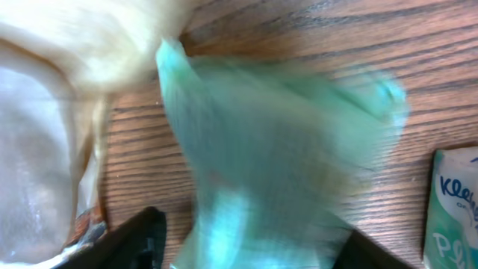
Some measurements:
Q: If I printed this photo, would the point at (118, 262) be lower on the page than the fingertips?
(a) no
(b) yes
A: (b) yes
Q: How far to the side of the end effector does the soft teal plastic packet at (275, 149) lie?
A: 1.7 centimeters right
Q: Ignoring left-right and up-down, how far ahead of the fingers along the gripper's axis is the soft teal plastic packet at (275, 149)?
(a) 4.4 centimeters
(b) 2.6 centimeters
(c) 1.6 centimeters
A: (b) 2.6 centimeters
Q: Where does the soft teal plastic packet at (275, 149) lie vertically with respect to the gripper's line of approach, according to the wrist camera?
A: 1.7 centimeters up
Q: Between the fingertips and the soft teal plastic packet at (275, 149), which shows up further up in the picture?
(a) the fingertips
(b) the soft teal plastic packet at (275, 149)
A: (b) the soft teal plastic packet at (275, 149)
